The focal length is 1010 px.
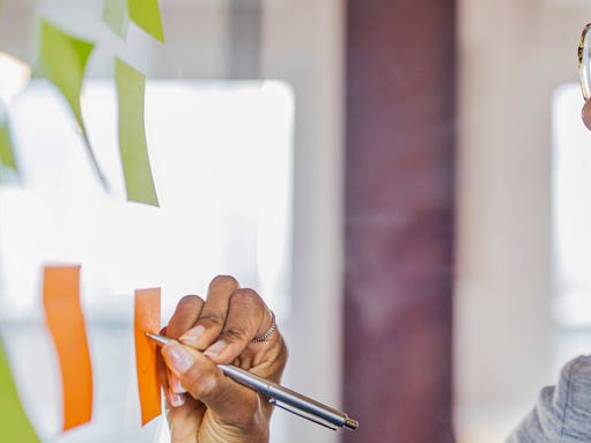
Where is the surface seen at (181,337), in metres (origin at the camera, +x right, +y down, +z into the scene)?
(-0.08, 0.08, 0.74)

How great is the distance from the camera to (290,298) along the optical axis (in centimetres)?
168

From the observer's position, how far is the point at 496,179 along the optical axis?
164cm

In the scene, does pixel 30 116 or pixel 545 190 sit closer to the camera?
pixel 30 116

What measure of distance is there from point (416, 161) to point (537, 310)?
322 millimetres

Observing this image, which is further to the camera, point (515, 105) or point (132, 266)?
point (515, 105)

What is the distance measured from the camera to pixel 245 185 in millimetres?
1695

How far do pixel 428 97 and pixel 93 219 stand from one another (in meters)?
0.54

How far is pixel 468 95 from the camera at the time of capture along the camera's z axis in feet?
5.40

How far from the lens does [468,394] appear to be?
5.27 feet

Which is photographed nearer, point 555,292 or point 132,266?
point 132,266

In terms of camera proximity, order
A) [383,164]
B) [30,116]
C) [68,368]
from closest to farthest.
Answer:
[68,368] → [30,116] → [383,164]

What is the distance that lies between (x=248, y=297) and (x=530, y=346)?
97cm

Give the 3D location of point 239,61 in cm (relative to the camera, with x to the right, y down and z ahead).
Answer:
(-9, -27, 176)

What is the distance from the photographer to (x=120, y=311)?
155cm

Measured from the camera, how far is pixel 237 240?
1698mm

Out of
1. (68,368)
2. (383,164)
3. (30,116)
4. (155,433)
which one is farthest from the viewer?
(383,164)

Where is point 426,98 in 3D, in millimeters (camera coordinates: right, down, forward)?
(208, -195, 1592)

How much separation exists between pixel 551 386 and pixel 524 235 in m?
0.75

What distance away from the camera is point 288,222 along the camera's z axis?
1.69 meters

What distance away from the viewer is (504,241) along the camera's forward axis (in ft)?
5.36

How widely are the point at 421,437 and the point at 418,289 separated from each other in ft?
0.76

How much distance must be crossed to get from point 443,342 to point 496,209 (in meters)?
0.24
